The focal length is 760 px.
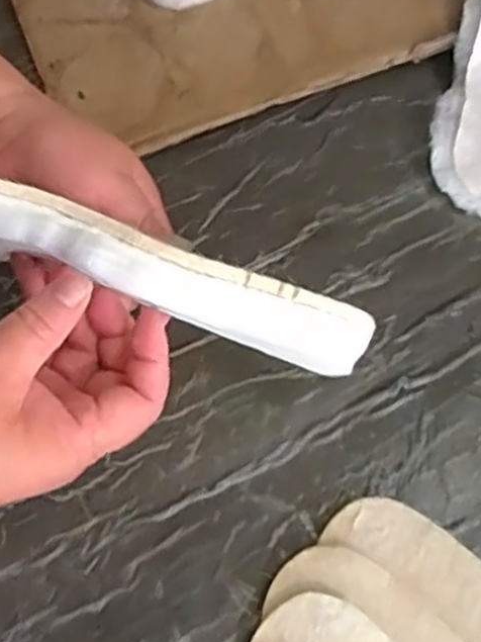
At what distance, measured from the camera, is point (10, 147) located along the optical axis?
0.358 m

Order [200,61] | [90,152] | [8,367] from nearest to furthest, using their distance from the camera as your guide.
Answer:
[8,367]
[90,152]
[200,61]

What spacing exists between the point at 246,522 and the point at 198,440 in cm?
4.8

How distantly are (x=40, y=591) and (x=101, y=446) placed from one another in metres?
0.123

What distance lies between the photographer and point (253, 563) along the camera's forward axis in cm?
38.6

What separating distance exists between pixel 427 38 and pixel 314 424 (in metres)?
0.264

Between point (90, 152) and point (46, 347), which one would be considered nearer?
point (46, 347)

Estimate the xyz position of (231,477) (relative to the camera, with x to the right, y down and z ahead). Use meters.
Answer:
(-0.005, 0.080, 0.403)

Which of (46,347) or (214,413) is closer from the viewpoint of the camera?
(46,347)

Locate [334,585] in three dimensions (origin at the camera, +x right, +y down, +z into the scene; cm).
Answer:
(4.4, 12.2, 36.9)

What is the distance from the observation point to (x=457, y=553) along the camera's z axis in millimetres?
380

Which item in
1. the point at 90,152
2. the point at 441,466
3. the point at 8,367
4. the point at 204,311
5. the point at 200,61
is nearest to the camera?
the point at 8,367

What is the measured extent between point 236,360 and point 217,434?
4.2 centimetres

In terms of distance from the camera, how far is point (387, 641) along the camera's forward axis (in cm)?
35.8

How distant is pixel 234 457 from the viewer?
40.8 cm

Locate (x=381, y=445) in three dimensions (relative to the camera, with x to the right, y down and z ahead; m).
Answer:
(0.074, 0.064, 0.409)

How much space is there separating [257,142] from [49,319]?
9.21 inches

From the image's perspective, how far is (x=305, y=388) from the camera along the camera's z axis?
1.383 ft

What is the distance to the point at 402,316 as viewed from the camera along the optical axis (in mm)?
436

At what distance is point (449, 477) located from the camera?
403 millimetres

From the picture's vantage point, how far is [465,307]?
0.441 metres

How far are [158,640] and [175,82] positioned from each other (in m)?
0.321
